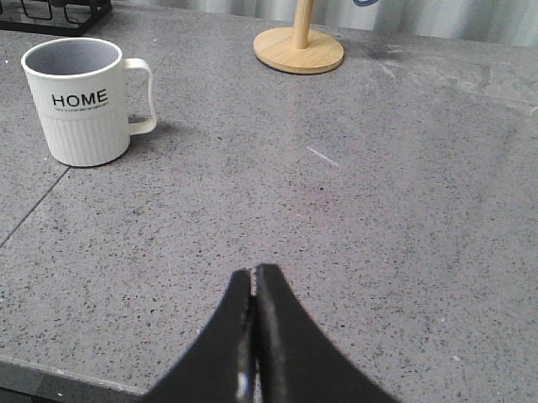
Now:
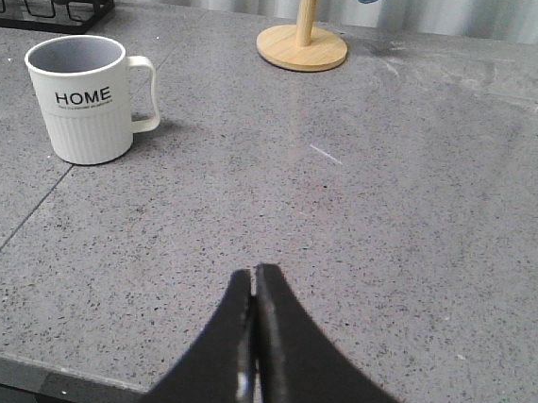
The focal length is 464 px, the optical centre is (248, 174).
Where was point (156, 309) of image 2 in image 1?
[152, 311]
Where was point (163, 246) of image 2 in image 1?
[160, 248]
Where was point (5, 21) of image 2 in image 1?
[2, 23]
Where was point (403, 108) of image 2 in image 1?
[399, 110]
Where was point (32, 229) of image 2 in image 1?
[28, 231]
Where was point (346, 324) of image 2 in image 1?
[342, 325]
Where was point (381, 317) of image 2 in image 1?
[377, 319]
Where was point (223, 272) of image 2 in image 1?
[219, 274]
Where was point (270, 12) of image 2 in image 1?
[267, 15]
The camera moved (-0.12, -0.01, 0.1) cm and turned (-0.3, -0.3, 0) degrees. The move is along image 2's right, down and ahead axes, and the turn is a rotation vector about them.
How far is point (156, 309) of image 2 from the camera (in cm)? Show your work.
Same point in image 1: (152, 311)
Lens distortion: small
Without the rotation = (152, 311) rotated by (0.3, 0.3, 0) degrees = (155, 308)
Disparity in x = 155 - 156 = -1 px, too small to triangulate
Depth ≈ 32.0 cm
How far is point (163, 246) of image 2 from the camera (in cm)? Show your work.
Same point in image 1: (160, 248)
Lens distortion: small
Without the rotation = (160, 248) rotated by (0.3, 0.3, 0) degrees = (163, 245)
Disparity in y = 245 - 246 = -1 px, too small to triangulate
Depth ≈ 36.4 cm
